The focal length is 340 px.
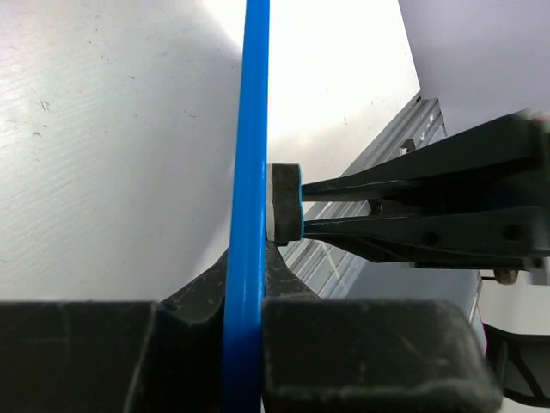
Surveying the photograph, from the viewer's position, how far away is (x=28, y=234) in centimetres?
20.3

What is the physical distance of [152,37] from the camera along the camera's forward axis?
0.877 feet

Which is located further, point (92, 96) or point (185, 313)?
point (92, 96)

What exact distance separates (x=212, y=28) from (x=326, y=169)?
211 mm

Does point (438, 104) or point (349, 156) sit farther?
point (438, 104)

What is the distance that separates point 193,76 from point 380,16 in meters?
0.430

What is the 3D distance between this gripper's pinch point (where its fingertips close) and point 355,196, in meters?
0.077

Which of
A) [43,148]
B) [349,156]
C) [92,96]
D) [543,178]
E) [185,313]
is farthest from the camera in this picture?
[349,156]

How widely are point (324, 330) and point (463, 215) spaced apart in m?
0.147

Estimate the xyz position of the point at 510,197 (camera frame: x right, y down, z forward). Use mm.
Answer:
(111, -6, 153)

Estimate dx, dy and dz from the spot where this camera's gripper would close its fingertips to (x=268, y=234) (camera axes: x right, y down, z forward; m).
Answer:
(0.005, -0.005, 0.008)

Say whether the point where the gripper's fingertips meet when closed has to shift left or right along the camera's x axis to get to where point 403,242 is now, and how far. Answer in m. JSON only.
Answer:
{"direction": "right", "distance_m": 0.071}

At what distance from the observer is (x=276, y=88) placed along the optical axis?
0.371m

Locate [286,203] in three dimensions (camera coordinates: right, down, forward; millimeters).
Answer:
(8, -3, 157)

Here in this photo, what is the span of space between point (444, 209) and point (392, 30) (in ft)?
1.792

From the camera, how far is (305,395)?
2.8 centimetres

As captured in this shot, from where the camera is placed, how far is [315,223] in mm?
183

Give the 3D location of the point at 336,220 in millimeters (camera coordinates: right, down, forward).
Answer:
(36, 6, 181)

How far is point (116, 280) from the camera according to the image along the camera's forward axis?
240mm

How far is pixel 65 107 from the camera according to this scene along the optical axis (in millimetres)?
221

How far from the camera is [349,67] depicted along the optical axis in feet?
1.591

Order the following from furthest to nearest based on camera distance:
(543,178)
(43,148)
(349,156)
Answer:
1. (349,156)
2. (43,148)
3. (543,178)

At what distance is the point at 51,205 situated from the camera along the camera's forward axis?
212 millimetres

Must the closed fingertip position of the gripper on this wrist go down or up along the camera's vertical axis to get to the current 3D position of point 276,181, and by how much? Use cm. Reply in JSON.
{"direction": "up", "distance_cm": 3.0}

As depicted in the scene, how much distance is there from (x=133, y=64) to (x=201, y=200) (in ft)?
0.392

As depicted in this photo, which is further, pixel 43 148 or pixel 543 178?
pixel 43 148

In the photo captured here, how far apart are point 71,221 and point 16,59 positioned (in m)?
0.103
